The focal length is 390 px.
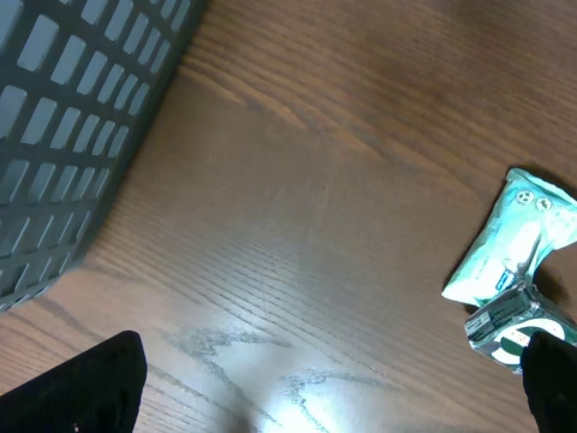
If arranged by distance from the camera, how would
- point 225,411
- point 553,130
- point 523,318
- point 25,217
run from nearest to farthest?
point 25,217
point 523,318
point 553,130
point 225,411

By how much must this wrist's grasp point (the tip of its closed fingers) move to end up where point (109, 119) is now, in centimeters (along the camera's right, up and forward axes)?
(-13.1, 10.1, 18.7)

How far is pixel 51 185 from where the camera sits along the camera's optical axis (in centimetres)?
25.3

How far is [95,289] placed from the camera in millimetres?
366

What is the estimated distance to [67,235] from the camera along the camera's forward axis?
1.017ft

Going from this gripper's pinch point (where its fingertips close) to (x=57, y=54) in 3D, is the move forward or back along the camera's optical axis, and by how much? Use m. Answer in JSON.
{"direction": "forward", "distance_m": 0.106}

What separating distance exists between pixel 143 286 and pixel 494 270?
0.987ft

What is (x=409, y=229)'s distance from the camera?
13.03 inches

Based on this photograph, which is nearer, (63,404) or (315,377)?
(63,404)

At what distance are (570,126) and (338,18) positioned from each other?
0.22 meters

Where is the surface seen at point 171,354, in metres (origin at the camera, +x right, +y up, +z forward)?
(-0.103, -0.123, 0.359)

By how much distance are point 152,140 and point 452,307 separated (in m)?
0.30

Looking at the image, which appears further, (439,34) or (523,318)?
(439,34)

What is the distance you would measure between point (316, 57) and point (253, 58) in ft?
0.18

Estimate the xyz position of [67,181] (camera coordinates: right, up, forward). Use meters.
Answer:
(-0.142, 0.023, 0.269)

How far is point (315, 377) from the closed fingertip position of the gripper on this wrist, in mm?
273

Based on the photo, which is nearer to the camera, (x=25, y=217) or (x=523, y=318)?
(x=25, y=217)

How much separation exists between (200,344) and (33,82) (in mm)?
243

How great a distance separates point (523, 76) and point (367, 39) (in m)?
0.14

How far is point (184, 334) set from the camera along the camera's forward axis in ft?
1.17

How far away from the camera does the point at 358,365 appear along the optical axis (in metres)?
0.34

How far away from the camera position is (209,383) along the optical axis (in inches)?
14.01

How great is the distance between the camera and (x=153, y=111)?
0.35 metres

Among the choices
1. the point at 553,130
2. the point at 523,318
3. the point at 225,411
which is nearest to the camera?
the point at 523,318

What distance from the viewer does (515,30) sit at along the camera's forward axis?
31.6 centimetres

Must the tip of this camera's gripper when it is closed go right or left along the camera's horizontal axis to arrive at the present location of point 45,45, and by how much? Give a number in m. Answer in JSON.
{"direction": "left", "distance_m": 0.120}

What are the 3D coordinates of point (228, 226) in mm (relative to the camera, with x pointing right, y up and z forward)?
(-51, -9, 350)
